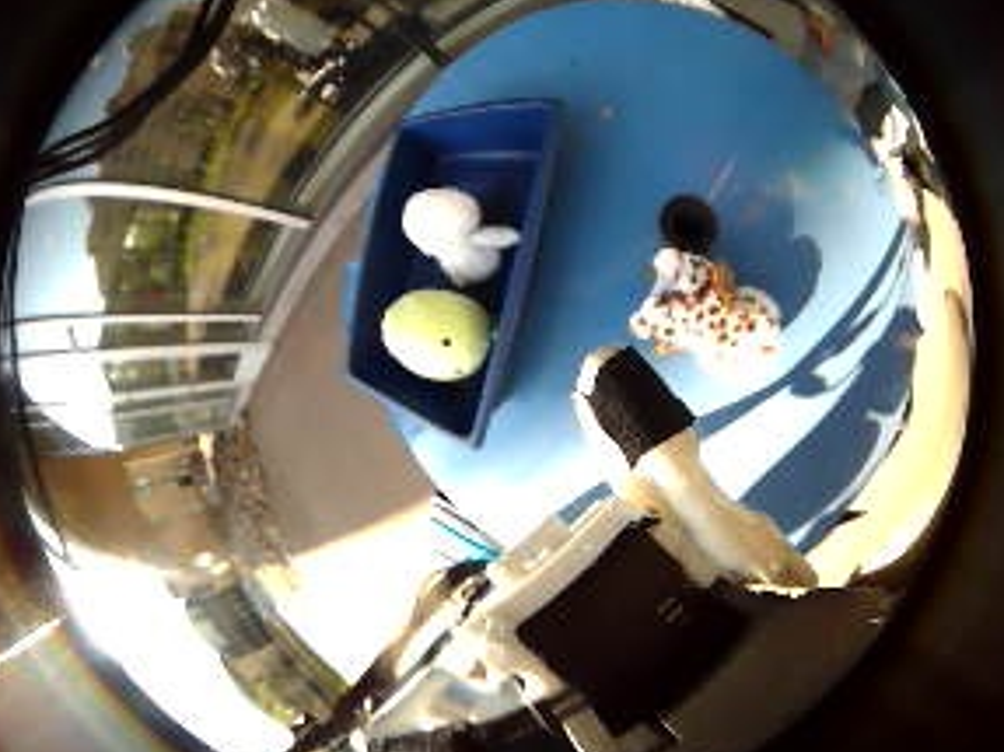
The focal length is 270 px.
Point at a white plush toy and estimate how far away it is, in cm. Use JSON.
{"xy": [456, 232], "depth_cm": 26.7}
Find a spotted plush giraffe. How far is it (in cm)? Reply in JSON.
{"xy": [708, 313], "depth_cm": 18.2}
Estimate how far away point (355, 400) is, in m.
1.618
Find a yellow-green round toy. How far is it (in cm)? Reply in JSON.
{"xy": [435, 334], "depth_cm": 27.9}
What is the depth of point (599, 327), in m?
0.300
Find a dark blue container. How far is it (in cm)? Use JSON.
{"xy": [522, 190], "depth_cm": 32.4}
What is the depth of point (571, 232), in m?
0.306
